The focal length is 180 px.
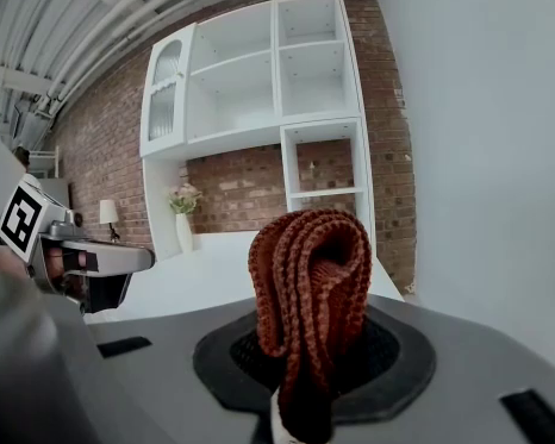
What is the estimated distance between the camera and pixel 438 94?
38.8 centimetres

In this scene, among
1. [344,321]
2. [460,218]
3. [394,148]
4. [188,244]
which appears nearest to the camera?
[344,321]

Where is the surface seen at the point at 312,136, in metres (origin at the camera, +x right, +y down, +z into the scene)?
(0.135, -0.352, 0.676)

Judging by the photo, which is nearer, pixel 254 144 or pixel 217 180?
pixel 254 144

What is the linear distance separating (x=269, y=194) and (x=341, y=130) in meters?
0.506

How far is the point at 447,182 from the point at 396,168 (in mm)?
322

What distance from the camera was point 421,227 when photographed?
2.414ft

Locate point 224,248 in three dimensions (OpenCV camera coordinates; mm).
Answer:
(-292, 145, 1008)

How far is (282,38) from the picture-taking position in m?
0.568

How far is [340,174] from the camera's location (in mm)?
844

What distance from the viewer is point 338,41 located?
0.455m

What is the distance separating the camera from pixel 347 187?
84.8 centimetres

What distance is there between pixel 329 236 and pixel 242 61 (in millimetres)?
863

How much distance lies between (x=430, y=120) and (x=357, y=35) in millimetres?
722

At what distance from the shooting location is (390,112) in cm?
70.6

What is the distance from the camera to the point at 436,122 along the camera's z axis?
454mm

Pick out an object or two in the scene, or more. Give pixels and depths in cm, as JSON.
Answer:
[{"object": "folded cloth", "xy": [306, 279], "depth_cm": 6.2}]

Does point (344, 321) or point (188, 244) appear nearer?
point (344, 321)
